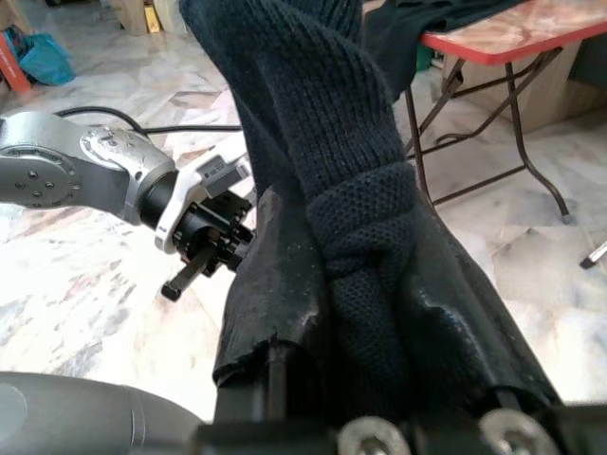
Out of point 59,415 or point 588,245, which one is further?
point 588,245

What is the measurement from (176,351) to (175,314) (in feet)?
0.388

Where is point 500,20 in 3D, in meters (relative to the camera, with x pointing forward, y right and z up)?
(0.773, 0.400, 0.412)

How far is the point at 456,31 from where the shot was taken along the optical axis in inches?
29.98

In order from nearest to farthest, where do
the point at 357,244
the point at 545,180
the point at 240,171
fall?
the point at 357,244 → the point at 240,171 → the point at 545,180

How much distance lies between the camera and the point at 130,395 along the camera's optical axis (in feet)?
1.190

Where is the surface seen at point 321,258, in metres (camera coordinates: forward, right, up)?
(0.063, 0.003, -0.006)

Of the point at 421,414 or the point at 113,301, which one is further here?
the point at 113,301

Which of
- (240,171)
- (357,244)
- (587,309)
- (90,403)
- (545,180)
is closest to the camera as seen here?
(357,244)

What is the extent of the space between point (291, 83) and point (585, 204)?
1.519m

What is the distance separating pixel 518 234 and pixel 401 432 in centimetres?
129.0

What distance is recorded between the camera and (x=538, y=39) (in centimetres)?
67.1

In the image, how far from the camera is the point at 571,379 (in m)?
0.876

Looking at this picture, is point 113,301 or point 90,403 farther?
point 113,301

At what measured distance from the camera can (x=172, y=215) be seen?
0.894 feet

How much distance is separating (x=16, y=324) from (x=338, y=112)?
4.590 ft

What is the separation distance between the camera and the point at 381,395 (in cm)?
6.2

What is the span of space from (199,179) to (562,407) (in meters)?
0.240

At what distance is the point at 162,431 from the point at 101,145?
278 millimetres

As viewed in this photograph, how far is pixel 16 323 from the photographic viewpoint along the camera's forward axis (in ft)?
3.681

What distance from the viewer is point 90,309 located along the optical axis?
3.735ft

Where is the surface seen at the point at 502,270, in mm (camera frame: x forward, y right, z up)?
(1089, 568, -139)

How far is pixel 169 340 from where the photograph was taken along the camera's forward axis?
1.043 m
